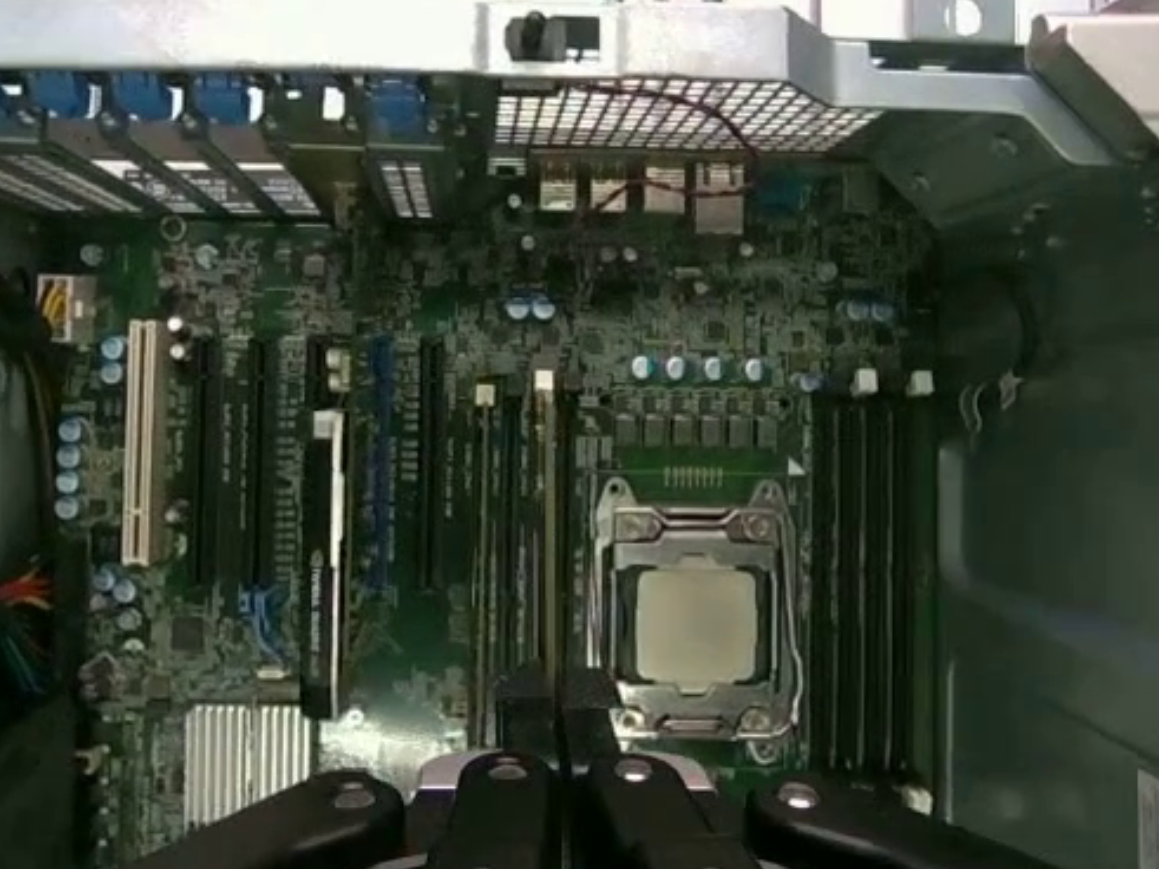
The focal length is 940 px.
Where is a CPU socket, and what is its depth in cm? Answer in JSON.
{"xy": [692, 584], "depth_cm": 33.4}
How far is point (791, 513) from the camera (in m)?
0.343
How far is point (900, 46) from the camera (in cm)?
21.4
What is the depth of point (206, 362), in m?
0.331
